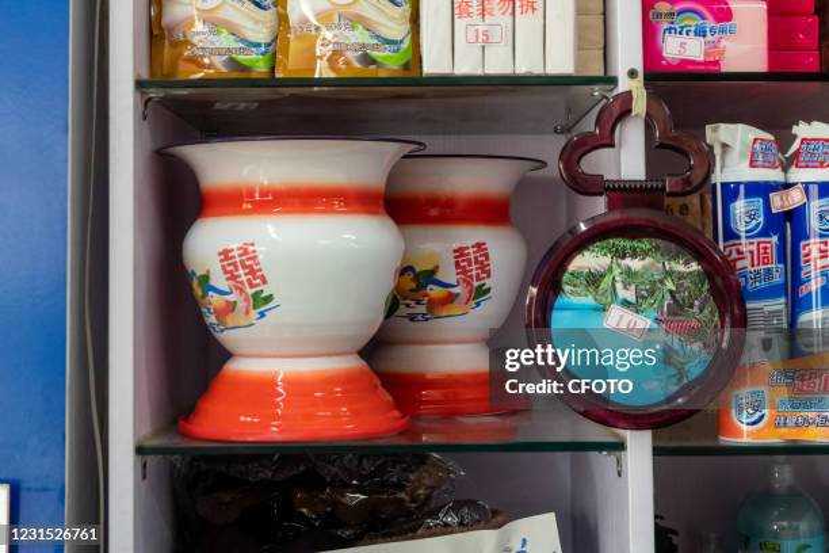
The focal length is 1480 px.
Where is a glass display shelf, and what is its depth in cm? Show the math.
Pixel: (428, 437)
Edges: (136, 449), (615, 433)
Apparent size = √((615 - 136)² + (449 - 433)²) = 479 px
True size ≈ 39.8 cm
Depth = focal length · true size / apparent size = 1480 · 39.8 / 479 = 123.0 cm
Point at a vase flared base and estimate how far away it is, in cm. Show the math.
Pixel: (293, 401)
Edges: (179, 423), (393, 401)
Apparent size = √((393 - 179)² + (423 - 401)²) = 215 px
True size ≈ 17.7 cm
Depth = focal length · true size / apparent size = 1480 · 17.7 / 215 = 121.8 cm
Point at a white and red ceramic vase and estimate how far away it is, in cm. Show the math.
Pixel: (293, 285)
Edges: (293, 138), (293, 439)
Apparent size = 439 - 138 = 301 px
True size ≈ 24.6 cm
Depth = focal length · true size / apparent size = 1480 · 24.6 / 301 = 121.0 cm
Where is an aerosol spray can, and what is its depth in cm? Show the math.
Pixel: (752, 269)
Edges: (747, 125), (757, 439)
Apparent size = √((757 - 747)² + (439 - 125)²) = 314 px
True size ≈ 26.2 cm
Depth = focal length · true size / apparent size = 1480 · 26.2 / 314 = 123.5 cm
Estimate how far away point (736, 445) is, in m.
1.201
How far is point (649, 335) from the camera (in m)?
1.207
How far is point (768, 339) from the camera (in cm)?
122.0
